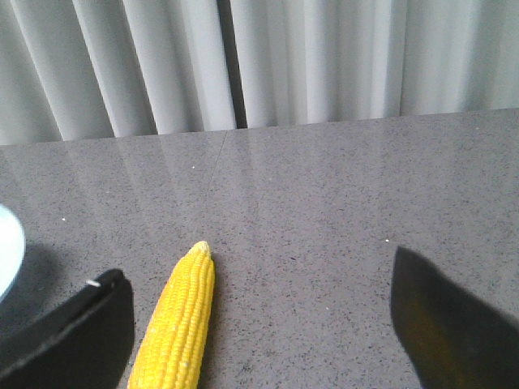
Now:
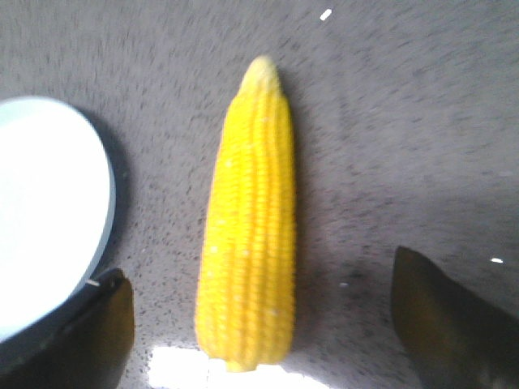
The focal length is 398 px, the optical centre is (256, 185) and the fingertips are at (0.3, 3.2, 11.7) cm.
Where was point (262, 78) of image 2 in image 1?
[201, 248]
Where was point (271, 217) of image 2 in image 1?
[194, 314]
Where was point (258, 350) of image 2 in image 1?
[171, 384]
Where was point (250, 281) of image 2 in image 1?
[173, 344]
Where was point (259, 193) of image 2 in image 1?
[188, 299]
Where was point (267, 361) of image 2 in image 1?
out of view
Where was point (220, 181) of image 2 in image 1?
[165, 294]
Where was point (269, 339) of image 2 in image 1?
[180, 381]
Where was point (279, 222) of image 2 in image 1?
[198, 318]
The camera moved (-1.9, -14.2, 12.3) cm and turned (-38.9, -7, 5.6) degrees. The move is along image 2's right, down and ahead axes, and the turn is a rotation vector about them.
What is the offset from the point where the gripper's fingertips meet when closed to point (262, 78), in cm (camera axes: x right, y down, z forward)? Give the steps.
Same point in image 1: (201, 248)
Lens distortion: small
Without the rotation = (201, 248) rotated by (38.9, 7, -5.6) degrees = (240, -39)
Shift in y = -39 - 78 = -117 px
Pixels from centre = -39 - 185 = -224 px
Depth = (focal length × move down - pixels from centre × move ahead) / shift = (398 × (-14.2) - (-224) × 12.3) / (-117) = (-5651.6 - (-2755.2)) / (-117) = -2896.4 / (-117) = 24.8 cm
Right of the camera = (x - centre x) × depth / focal length = (262 - 256) × 24.8 / 398 = 0.4 cm
Down from the camera = (y - centre y) × depth / focal length = (78 - 185) × 24.8 / 398 = -6.7 cm
From the fingertips = (right, down, depth) - fingertips = (0.4, -6.7, 24.8) - (0.3, 3.2, 11.7) = (0.1, -9.9, 13.1) cm
If I closed now, would that point be between the fingertips? no
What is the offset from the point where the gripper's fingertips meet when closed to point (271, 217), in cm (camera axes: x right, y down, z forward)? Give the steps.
Same point in image 1: (194, 314)
Lens distortion: small
Without the rotation = (194, 314) rotated by (38.9, 7, -5.6) degrees = (244, 36)
Shift in y = 36 - 217 = -181 px
Pixels from centre = 36 - 185 = -149 px
Depth = (focal length × move down - pixels from centre × move ahead) / shift = (398 × (-14.2) - (-149) × 12.3) / (-181) = (-5651.6 - (-1832.7)) / (-181) = -3818.9 / (-181) = 21.1 cm
Right of the camera = (x - centre x) × depth / focal length = (271 - 256) × 21.1 / 398 = 0.8 cm
Down from the camera = (y - centre y) × depth / focal length = (217 - 185) × 21.1 / 398 = 1.7 cm
From the fingertips = (right, down, depth) - fingertips = (0.8, 1.7, 21.1) - (0.3, 3.2, 11.7) = (0.5, -1.5, 9.4) cm
If I closed now, would that point be between the fingertips? no
